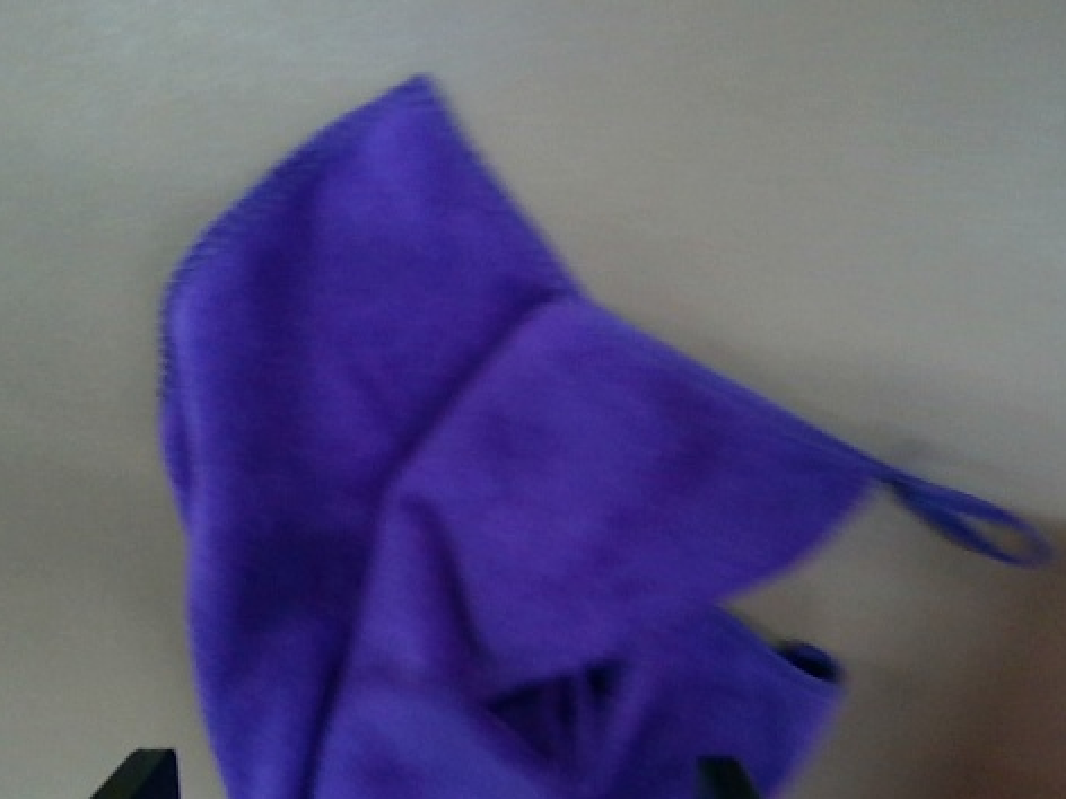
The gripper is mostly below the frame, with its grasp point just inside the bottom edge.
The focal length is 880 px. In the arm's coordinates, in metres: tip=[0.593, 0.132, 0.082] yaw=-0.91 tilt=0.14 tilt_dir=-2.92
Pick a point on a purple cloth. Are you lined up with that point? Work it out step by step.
Purple cloth: pixel (475, 508)
Where the gripper would land: (472, 629)
Error right in the image ≈ 0.001 m
Error up in the image ≈ 0.031 m
Image right, in the arm's axes = (cos(yaw), sin(yaw)) = (cos(-0.91), sin(-0.91)) = (0.614, -0.790)
Image up, in the arm's axes = (-sin(yaw), cos(yaw)) = (0.790, 0.614)
Move = error right × image right + error up × image up = 0.001 × (0.614, -0.790) + 0.031 × (0.790, 0.614) = (0.025, 0.018) m
Target = tip + move = (0.593, 0.132) + (0.025, 0.018) = (0.618, 0.150) m
Length of the move = √(0.025² + 0.018²) = 0.031 m
Lined up (within 0.02 m)? 0.031 ≥ 0.02, so no
